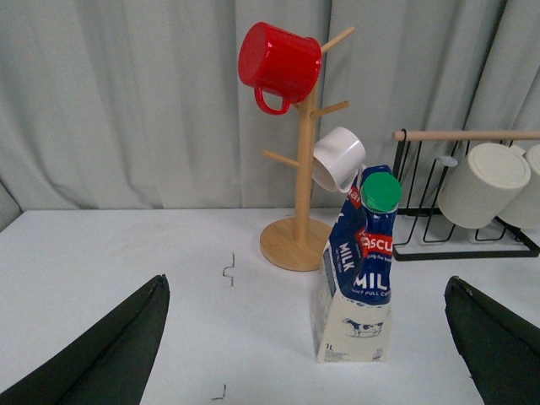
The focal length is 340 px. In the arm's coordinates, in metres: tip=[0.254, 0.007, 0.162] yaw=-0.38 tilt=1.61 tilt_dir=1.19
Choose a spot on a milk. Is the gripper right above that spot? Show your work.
Milk: at (359, 271)
Where the gripper would land: below the picture
Error right in the picture ~ 0.067 m
Error up in the picture ~ 0.137 m
Picture right, in the arm's axes = (cos(yaw), sin(yaw)) = (cos(-0.38), sin(-0.38)) = (0.929, -0.371)
Picture up, in the arm's axes = (-sin(yaw), cos(yaw)) = (0.371, 0.929)
Move = error right * picture right + error up * picture up = 0.067 * (0.929, -0.371) + 0.137 * (0.371, 0.929) = (0.113, 0.102) m
Goal = tip + move = (0.254, 0.007) + (0.113, 0.102) = (0.367, 0.109) m
Distance to move = sqrt(0.113**2 + 0.102**2) = 0.152 m
Lined up (within 0.02 m)? 0.152 >= 0.02, so no
